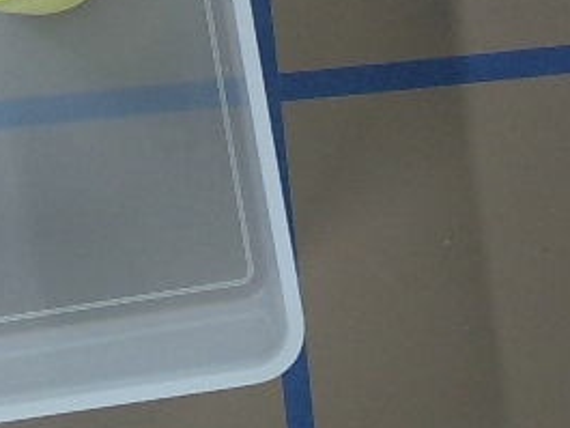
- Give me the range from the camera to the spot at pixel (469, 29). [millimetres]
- 356 mm from the camera.
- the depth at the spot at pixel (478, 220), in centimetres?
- Roughly 35.8 cm.
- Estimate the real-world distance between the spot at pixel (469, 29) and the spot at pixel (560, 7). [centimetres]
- Estimated: 3.3 cm.
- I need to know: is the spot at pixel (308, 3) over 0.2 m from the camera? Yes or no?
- Yes.
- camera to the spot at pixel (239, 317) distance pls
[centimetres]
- The spot at pixel (239, 317) sits about 33.9 cm away.
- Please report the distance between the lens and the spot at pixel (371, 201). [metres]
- Depth: 0.358 m.
